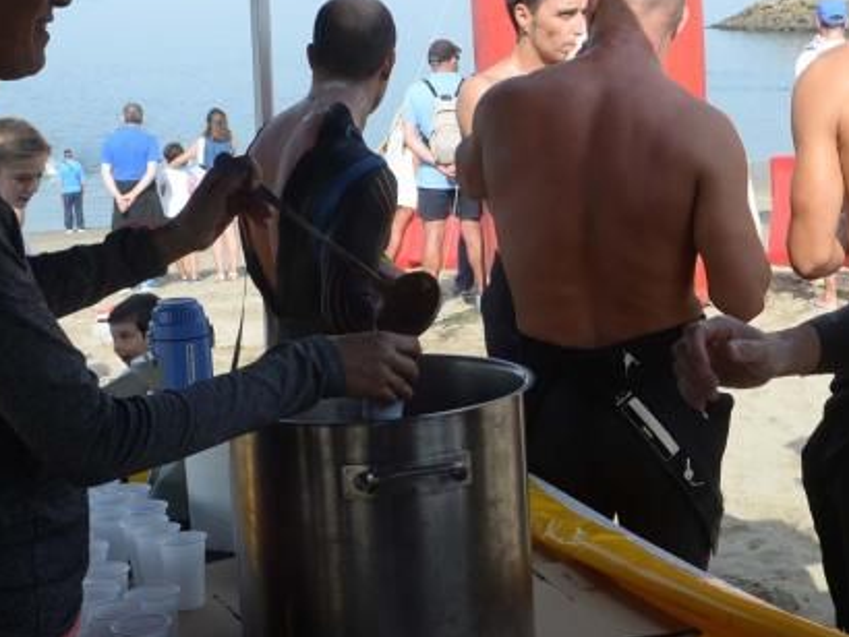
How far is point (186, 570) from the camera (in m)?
2.019
